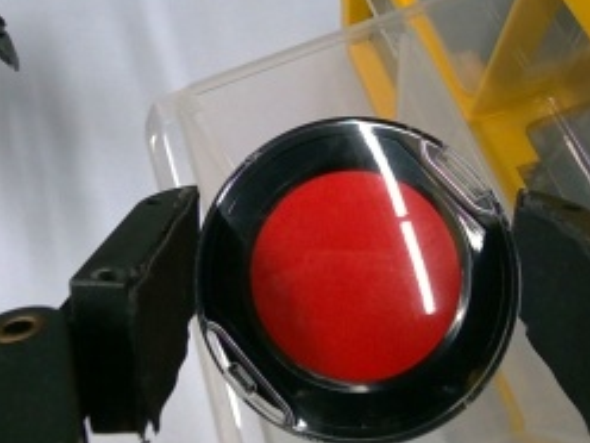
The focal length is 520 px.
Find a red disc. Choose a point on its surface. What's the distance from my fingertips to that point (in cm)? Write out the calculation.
Where the fingertips would meet: at (344, 213), depth ≈ 11.2 cm
Red disc: at (355, 256), depth ≈ 9.4 cm
Forward = object depth - fingertip depth = 9.4 - 11.2 = -1.8 cm
Right of the fingertips ≈ 0.1 cm
Down from the fingertips ≈ 0.7 cm
Straight-line distance = √(forward² + right² + down²) = √((-1.8)² + 0.1² + 0.7²) = 1.9 cm
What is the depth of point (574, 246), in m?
0.08
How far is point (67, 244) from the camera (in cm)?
33.5
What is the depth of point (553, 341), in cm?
8.4
